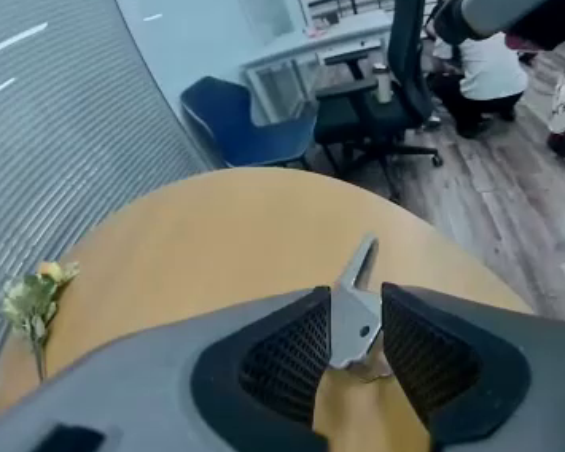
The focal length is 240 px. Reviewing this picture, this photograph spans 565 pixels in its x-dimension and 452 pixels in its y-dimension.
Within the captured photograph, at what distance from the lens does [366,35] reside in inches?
38.79

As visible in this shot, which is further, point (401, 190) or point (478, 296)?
point (401, 190)

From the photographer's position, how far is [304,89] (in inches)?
84.54

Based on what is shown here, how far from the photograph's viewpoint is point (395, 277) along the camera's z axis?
203 mm

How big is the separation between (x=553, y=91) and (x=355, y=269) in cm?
239.2

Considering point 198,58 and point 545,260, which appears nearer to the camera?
point 545,260

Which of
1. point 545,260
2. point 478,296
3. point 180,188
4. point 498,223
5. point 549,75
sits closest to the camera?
point 478,296

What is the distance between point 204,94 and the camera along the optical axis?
1041 millimetres

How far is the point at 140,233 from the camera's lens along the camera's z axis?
17.59 inches

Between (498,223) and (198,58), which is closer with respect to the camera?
(498,223)

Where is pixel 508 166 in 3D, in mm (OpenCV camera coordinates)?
(1191, -261, 895)

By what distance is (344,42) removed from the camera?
1.06 meters

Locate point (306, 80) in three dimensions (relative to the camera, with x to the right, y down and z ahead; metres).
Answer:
(0.188, -1.476, 2.162)

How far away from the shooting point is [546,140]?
2.682 feet

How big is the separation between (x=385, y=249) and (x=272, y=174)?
22.6cm

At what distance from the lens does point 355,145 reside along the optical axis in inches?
52.51

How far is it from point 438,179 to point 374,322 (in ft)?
4.05

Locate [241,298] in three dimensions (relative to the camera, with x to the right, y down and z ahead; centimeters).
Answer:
(-4.5, 7.7, 26.6)

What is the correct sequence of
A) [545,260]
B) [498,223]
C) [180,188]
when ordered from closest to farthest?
1. [180,188]
2. [545,260]
3. [498,223]

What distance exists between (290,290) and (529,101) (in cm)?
215.6

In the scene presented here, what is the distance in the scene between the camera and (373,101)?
0.97 m

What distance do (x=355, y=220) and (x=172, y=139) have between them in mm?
981

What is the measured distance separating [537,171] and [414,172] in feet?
2.29
